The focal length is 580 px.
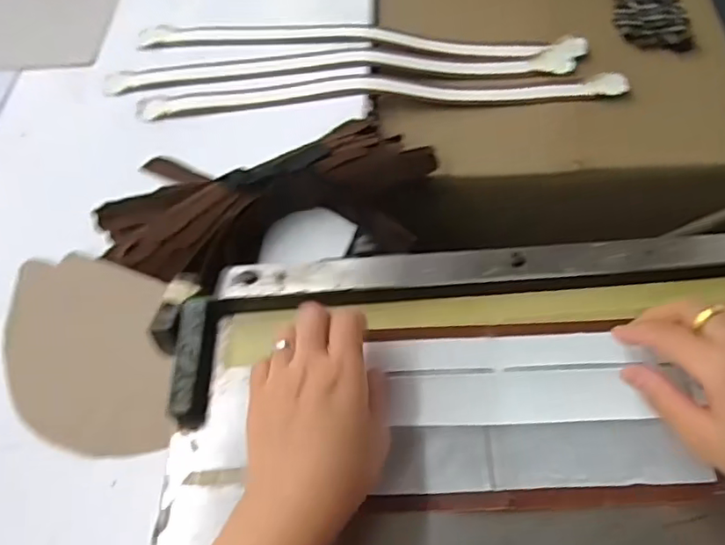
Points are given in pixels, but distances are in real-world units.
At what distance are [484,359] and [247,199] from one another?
30.9cm

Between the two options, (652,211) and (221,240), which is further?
(652,211)

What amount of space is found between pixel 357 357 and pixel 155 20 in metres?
0.693

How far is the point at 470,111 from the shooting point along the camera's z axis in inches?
27.40

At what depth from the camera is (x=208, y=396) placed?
36.4cm

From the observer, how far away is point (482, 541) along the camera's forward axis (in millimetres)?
297

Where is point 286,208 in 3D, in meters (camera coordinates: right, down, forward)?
(-0.074, -0.062, 0.598)

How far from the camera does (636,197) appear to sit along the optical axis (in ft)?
2.084

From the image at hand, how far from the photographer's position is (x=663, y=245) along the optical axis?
39.0cm

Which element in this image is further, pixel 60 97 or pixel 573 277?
pixel 60 97

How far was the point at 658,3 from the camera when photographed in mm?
778

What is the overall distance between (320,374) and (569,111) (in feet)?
1.718

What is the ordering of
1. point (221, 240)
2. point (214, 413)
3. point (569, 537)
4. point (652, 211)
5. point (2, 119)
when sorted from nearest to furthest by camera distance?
point (569, 537)
point (214, 413)
point (221, 240)
point (652, 211)
point (2, 119)

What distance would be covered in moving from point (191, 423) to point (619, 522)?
0.832ft

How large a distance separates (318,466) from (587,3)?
29.78 inches

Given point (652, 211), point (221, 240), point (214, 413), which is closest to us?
point (214, 413)

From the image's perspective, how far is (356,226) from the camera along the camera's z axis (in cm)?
59.3

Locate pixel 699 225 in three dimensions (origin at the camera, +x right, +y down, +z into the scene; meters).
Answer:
(0.394, -0.054, 0.653)

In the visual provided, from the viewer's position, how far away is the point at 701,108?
2.182 ft

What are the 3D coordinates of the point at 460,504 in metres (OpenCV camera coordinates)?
(0.055, 0.128, 0.308)

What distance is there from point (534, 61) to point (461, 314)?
1.546 ft

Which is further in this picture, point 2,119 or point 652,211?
point 2,119

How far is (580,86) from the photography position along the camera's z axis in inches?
27.50
